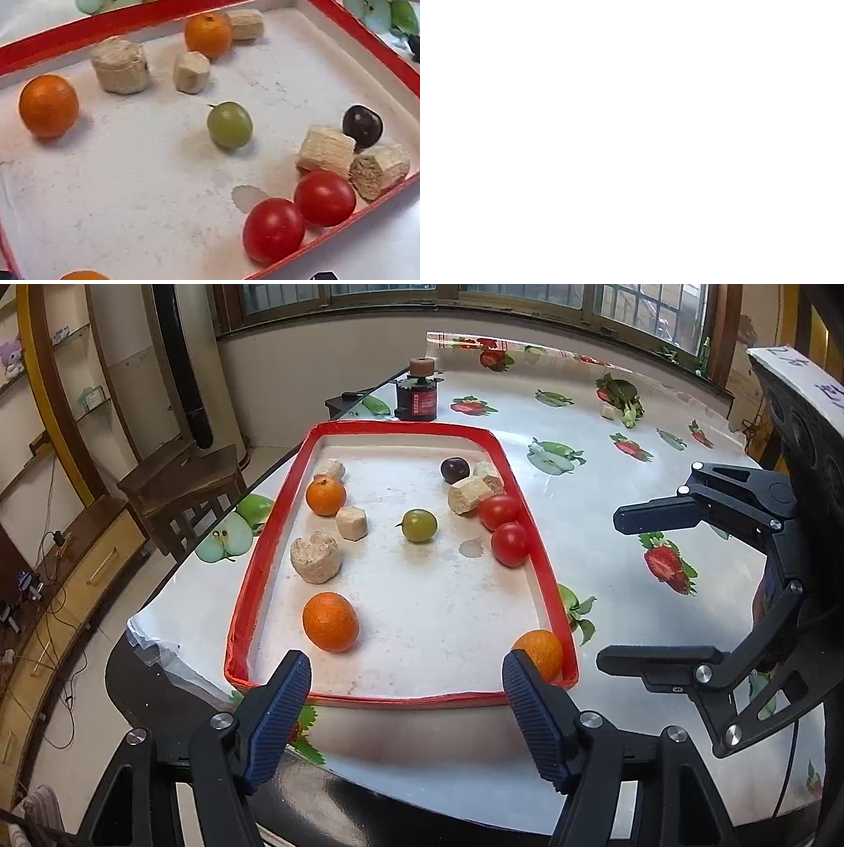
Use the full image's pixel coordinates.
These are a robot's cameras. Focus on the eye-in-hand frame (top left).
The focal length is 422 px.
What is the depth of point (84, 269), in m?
0.201
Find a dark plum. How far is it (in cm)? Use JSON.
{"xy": [361, 125], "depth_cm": 24.6}
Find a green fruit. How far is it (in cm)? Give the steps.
Location: (230, 125)
Edges: (218, 103), (240, 148)
Span in the image = sqrt((240 - 218)^2 + (148 - 103)^2) = 50 px
Actual span ≈ 2.9 cm
Depth = focal length * actual span / span in the image = 422 * 2.9 / 50 = 24.5 cm
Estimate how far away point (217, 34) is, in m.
0.285
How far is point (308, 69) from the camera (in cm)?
30.4
